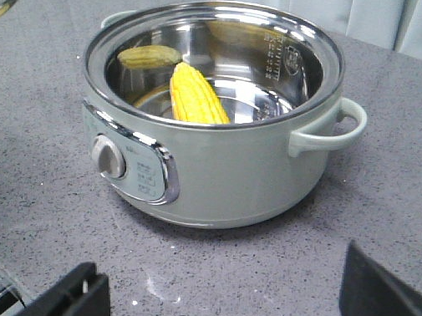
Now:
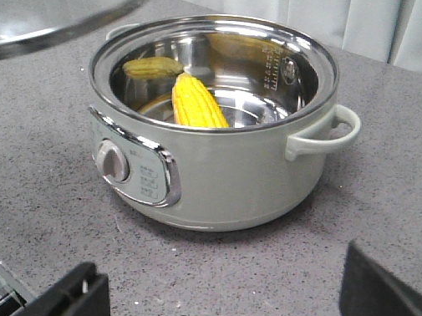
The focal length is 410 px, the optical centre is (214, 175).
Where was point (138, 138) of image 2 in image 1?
[134, 134]
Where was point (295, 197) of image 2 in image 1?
[297, 193]
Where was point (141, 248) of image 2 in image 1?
[139, 246]
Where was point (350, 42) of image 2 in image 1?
[355, 28]
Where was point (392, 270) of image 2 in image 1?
[396, 268]
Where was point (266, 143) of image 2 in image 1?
[268, 139]
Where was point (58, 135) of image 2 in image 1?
[54, 126]
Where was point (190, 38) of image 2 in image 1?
[189, 26]
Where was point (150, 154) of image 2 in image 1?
[147, 150]
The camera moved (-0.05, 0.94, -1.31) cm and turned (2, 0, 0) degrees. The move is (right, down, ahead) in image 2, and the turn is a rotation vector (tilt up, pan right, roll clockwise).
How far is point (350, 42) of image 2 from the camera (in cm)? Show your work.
Match in image 1: (355, 28)
Lens distortion: small
Without the rotation = (355, 28) rotated by (-2, 0, 0) degrees = (353, 44)
Shift in x = 353 - 350 = 3 px, too small to triangulate
Estimated depth ≈ 72.9 cm
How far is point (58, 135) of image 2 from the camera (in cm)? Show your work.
Match in image 1: (54, 126)
Lens distortion: small
Without the rotation = (54, 126) rotated by (-2, 0, 0) degrees = (55, 140)
Shift in y = 140 - 135 = 5 px, too small to triangulate
Estimated depth ≈ 53.8 cm
